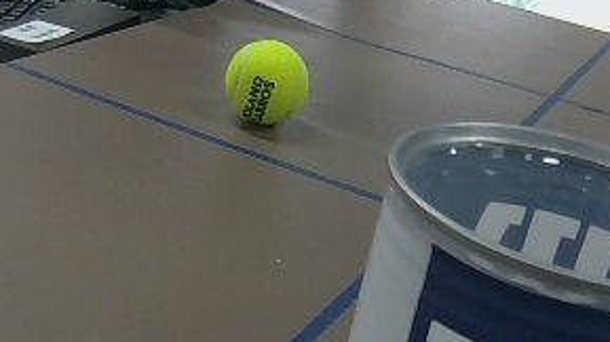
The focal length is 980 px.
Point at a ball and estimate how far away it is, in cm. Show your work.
Pixel: (267, 72)
Edges: (231, 98), (303, 63)
Size in the image = sqrt((303 - 231)^2 + (98 - 63)^2) = 80 px
Actual size ≈ 6.5 cm
Distance = focal length * actual size / size in the image = 980 * 6.5 / 80 = 79.6 cm
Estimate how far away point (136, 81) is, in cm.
86.1
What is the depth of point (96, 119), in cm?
76.9
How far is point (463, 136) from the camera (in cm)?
22.5
